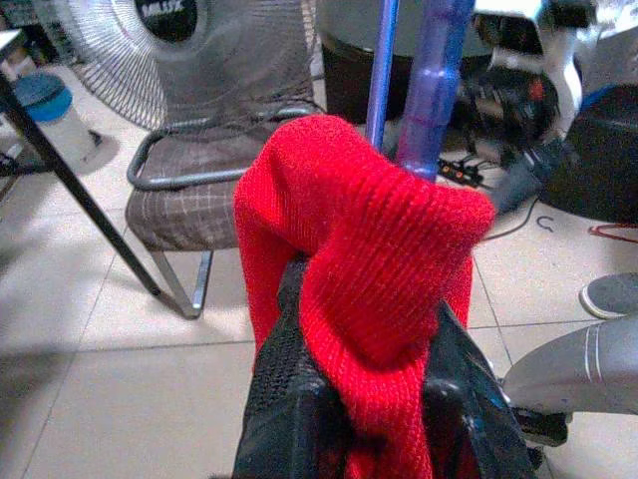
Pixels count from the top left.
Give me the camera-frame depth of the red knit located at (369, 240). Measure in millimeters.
The depth is 55 mm.

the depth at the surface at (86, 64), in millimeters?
690 mm, roughly.

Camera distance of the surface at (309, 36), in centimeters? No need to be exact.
Its depth is about 74 cm.

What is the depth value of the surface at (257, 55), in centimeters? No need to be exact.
73 cm.

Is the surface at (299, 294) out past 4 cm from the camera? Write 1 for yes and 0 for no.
1

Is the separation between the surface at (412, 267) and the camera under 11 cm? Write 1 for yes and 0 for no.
1

